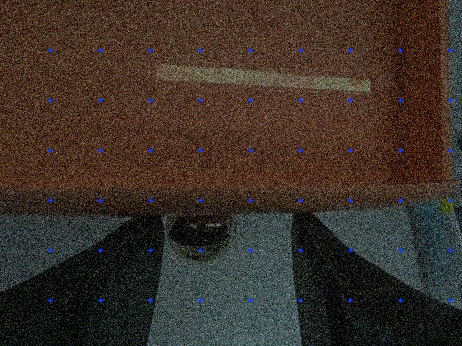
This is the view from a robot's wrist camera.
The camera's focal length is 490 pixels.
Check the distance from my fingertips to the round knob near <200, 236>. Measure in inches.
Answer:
0.4 inches in a straight line.
